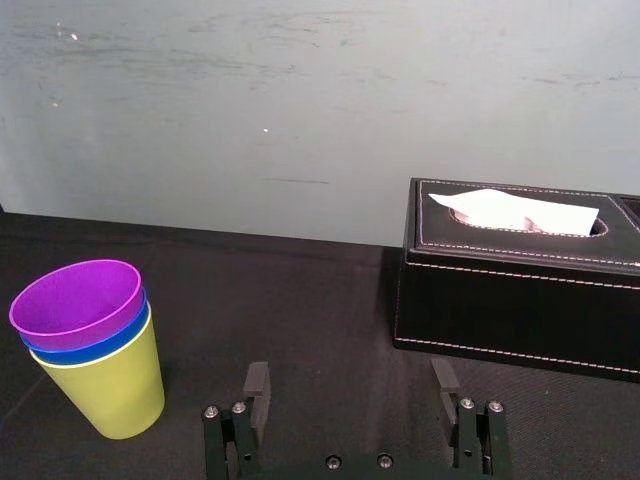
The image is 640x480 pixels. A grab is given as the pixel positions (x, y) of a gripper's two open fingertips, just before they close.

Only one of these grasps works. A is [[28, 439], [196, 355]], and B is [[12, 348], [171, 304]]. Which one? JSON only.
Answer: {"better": "B", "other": "misses"}

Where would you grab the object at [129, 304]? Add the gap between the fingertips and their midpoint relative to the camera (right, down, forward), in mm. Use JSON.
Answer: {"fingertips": [[9, 367], [167, 299]], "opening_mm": 85, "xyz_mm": [-133, 49, 228]}

